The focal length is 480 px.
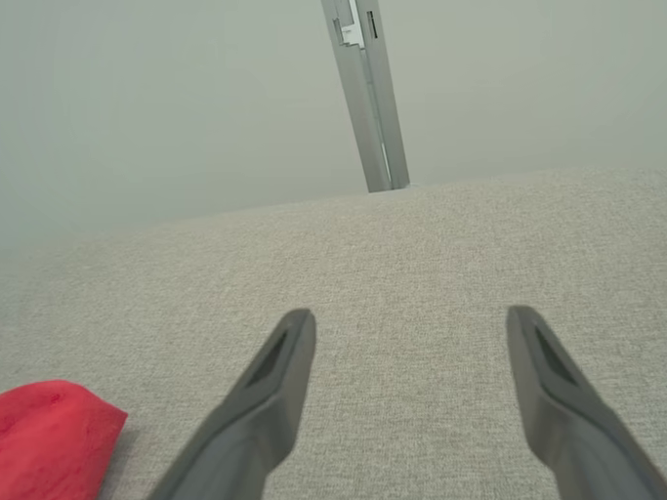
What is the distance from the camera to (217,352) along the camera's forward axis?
11.98 inches

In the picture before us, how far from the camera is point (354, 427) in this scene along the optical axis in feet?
0.74

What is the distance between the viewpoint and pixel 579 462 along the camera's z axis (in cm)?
6.6

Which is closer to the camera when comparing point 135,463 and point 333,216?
point 135,463

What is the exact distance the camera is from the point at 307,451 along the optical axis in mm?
223

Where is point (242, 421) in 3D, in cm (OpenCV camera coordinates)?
(-1.5, 2.9, 8.0)

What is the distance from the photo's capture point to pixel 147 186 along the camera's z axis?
843mm

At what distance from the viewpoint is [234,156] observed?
780 millimetres

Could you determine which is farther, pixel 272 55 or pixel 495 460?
pixel 272 55

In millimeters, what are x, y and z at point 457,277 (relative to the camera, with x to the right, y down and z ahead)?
(78, 18, 296)

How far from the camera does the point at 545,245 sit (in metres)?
0.30

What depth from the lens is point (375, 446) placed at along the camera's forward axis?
21.4 centimetres

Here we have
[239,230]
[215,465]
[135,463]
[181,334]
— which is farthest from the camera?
[239,230]

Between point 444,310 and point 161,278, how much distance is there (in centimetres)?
24.1

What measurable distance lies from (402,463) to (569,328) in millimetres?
111

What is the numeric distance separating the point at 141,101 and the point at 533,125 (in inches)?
22.50

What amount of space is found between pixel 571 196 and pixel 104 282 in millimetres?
387

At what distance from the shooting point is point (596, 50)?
581mm

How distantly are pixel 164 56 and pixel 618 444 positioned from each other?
30.25 inches

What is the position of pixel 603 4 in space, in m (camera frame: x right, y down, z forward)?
(0.321, -0.295, 0.555)

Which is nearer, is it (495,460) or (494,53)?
(495,460)

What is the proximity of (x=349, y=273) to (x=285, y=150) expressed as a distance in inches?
18.16

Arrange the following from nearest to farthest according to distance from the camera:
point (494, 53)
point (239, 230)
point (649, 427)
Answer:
point (649, 427) < point (239, 230) < point (494, 53)
